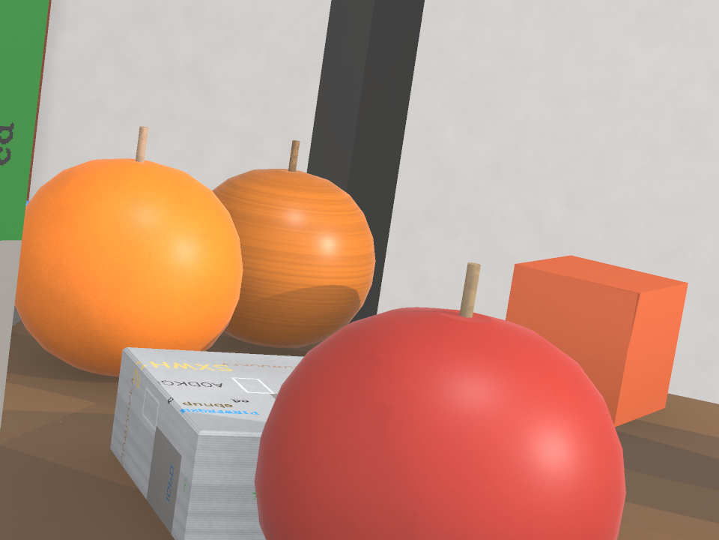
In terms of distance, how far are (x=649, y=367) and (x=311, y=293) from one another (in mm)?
111

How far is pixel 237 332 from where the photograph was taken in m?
0.541

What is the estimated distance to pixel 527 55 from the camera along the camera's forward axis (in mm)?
3234

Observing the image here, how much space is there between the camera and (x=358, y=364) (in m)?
0.302

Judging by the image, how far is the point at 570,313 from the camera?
52.2cm

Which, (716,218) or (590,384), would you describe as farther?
(716,218)

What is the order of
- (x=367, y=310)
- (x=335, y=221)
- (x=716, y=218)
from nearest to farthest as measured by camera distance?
1. (x=335, y=221)
2. (x=367, y=310)
3. (x=716, y=218)

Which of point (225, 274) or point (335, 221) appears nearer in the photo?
point (225, 274)

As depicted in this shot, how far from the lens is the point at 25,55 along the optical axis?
24.3 cm

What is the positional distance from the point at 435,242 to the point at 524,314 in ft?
9.132

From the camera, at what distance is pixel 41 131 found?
3363mm

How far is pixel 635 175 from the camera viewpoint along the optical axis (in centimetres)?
324.8

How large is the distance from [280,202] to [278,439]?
22.9 cm

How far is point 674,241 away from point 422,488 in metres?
3.036

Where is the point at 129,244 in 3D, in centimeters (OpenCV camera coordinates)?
(-6.3, -0.7, 45.7)

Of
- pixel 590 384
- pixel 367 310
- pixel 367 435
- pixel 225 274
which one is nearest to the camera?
pixel 367 435

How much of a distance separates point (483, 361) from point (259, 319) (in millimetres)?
239

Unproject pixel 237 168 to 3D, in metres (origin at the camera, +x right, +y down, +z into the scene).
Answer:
(-0.245, -0.203, 3.331)

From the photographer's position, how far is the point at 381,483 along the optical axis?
28.9 cm

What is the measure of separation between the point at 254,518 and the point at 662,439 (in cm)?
19.2

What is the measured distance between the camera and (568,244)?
328.4cm

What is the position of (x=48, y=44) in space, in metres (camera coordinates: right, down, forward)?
(-0.623, -0.451, 3.333)

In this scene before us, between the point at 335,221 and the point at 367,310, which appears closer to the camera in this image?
the point at 335,221
